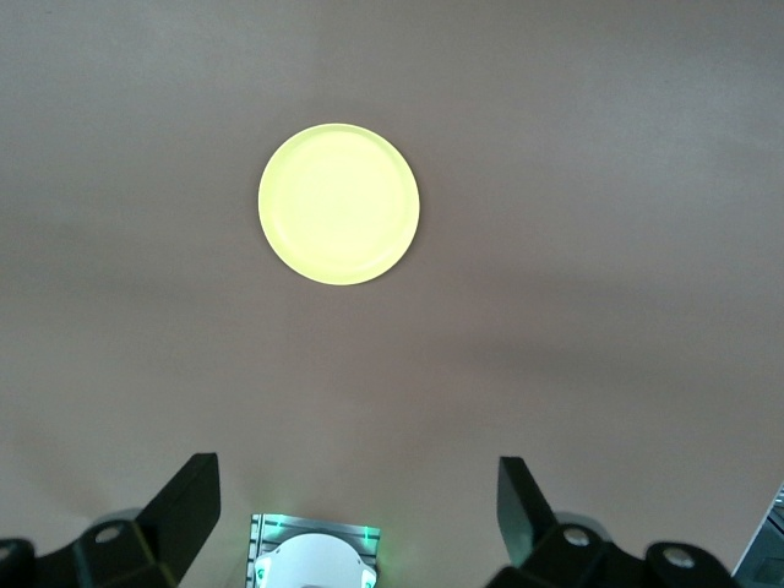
Locate a yellow plate with one point. -> x=339, y=202
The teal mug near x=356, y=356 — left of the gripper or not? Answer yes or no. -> This photo doesn't show any teal mug.
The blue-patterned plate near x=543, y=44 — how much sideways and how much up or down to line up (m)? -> I can't find the blue-patterned plate in this picture.
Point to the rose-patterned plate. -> I can't see the rose-patterned plate here.
